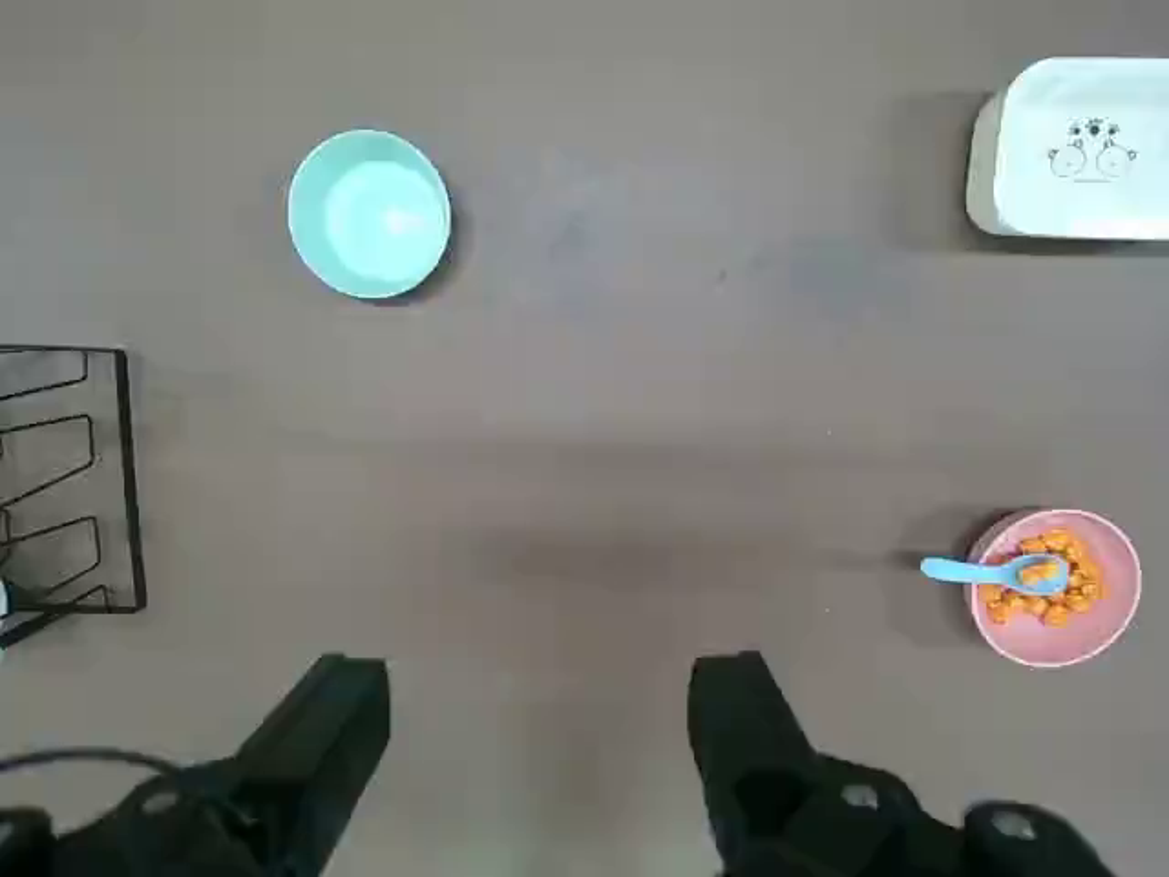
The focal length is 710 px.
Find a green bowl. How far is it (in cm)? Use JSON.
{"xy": [369, 214], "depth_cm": 55.6}
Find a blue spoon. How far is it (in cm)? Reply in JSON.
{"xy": [985, 570], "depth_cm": 55.7}
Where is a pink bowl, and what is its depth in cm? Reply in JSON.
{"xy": [1102, 636], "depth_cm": 57.5}
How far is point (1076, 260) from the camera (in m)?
0.571
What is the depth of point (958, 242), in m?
0.567
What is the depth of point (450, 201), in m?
0.556
